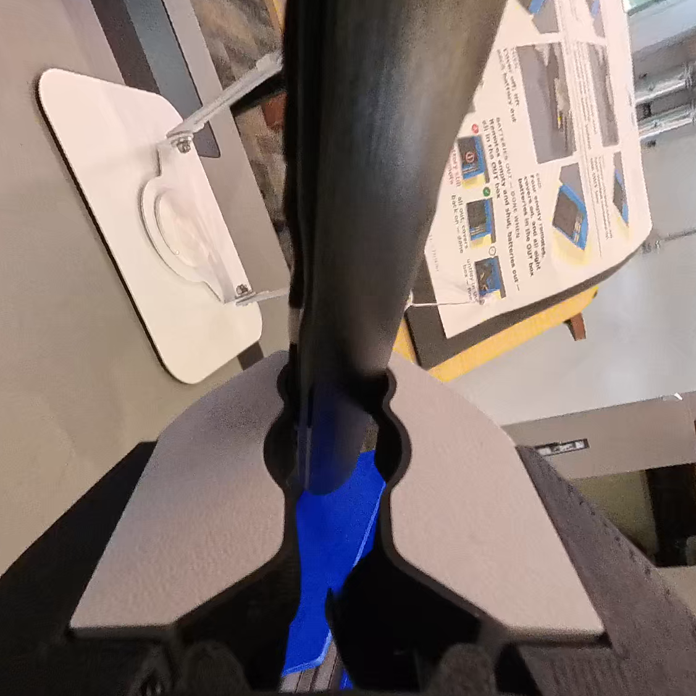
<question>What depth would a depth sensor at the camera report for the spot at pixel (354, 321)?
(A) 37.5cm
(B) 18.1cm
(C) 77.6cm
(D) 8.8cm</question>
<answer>(D) 8.8cm</answer>
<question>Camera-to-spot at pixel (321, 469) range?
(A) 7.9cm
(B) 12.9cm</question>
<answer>(B) 12.9cm</answer>
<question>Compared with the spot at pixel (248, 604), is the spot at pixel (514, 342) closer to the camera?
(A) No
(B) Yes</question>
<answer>(A) No</answer>
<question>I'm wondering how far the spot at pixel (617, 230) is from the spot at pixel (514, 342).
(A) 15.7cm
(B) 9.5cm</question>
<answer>(A) 15.7cm</answer>
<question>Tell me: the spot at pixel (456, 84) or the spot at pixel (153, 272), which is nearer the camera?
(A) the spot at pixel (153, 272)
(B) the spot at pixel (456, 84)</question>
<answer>(B) the spot at pixel (456, 84)</answer>
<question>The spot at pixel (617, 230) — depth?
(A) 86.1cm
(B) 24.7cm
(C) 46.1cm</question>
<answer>(C) 46.1cm</answer>
